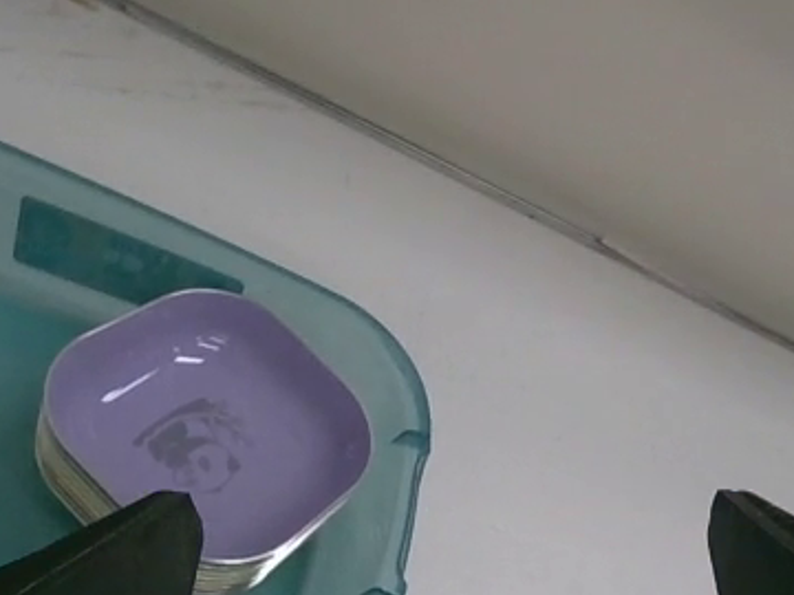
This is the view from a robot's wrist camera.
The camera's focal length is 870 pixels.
fingers to the bin at (398,441) forward along the gripper's pointing direction: 8 in
the bin at (398,441) left or right of hand: left
